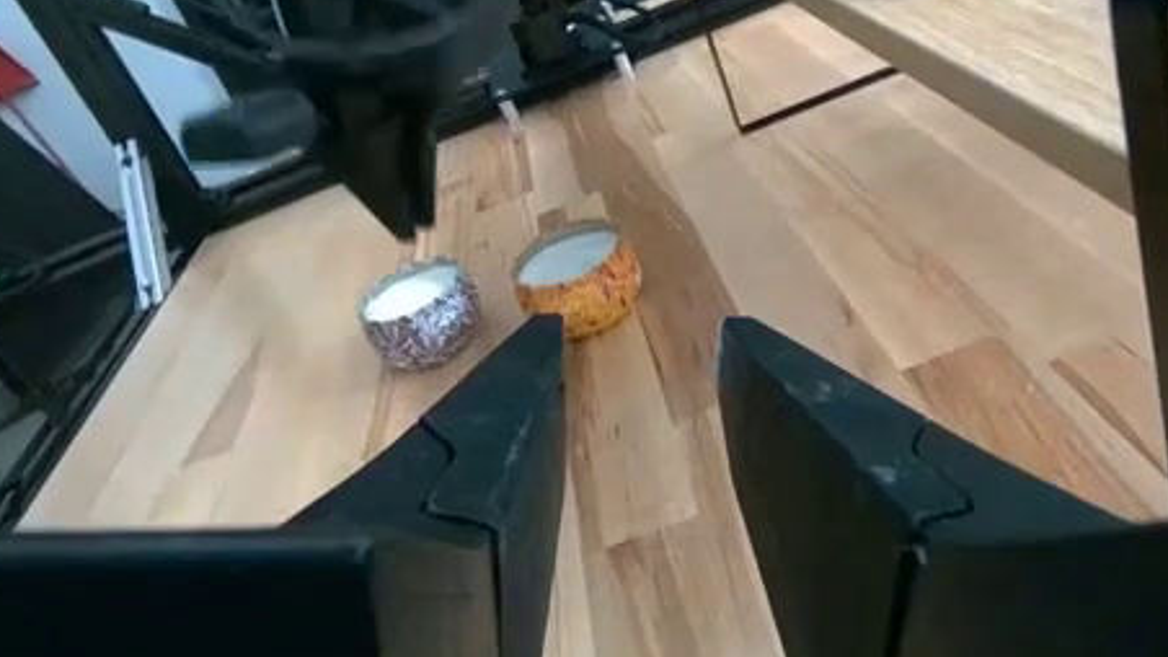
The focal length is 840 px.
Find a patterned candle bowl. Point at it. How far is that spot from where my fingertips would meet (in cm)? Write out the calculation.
Where the fingertips would meet: at (659, 348), depth ≈ 10.9 cm
Patterned candle bowl: at (419, 306), depth ≈ 42.9 cm
Ahead = object depth - fingertip depth = 42.9 - 10.9 = 32.0 cm
Right of the fingertips ≈ -9.2 cm
Down from the fingertips ≈ 3.3 cm
Total distance = √(ahead² + right² + down²) = √(32.0² + (-9.2)² + 3.3²) = 33.5 cm
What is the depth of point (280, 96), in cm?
34.5
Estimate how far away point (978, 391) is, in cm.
29.6
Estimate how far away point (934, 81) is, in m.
0.201
